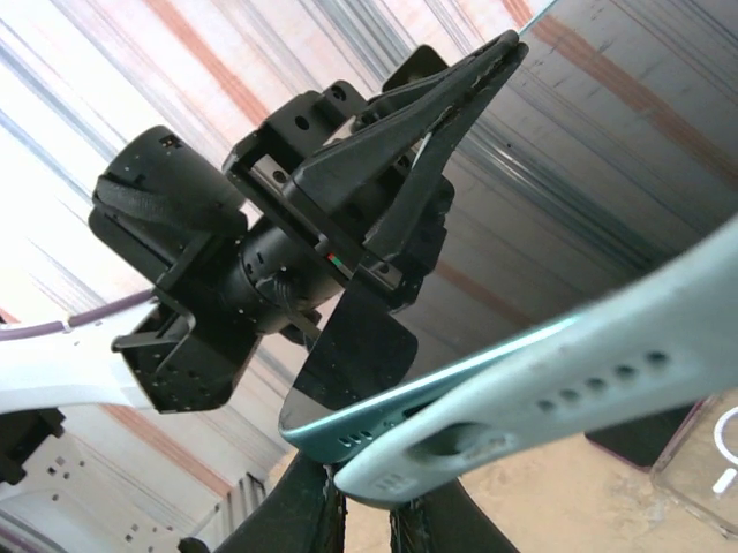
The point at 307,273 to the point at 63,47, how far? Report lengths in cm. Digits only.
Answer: 73.2
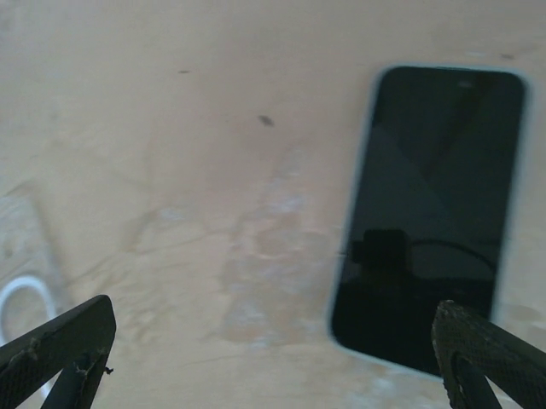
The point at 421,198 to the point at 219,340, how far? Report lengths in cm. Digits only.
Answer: 13.3
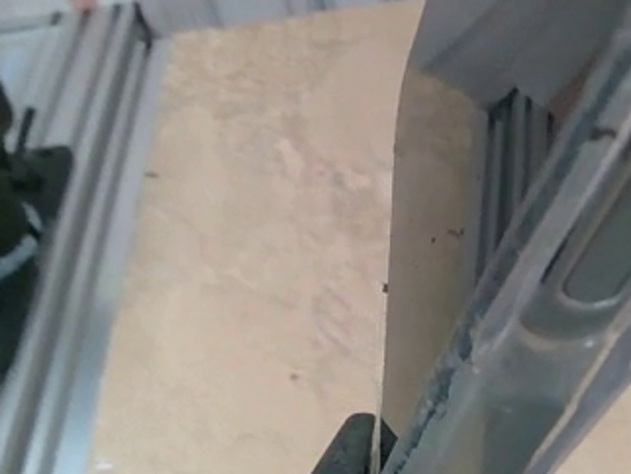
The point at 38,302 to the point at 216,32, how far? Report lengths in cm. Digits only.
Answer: 30.4
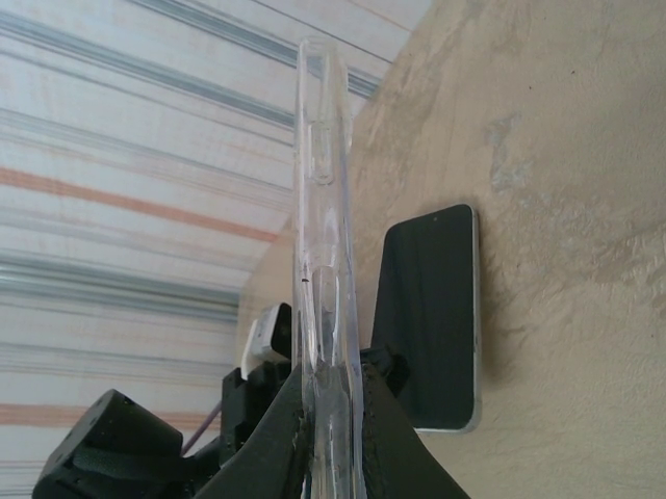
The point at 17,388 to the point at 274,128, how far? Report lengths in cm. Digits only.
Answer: 66.3
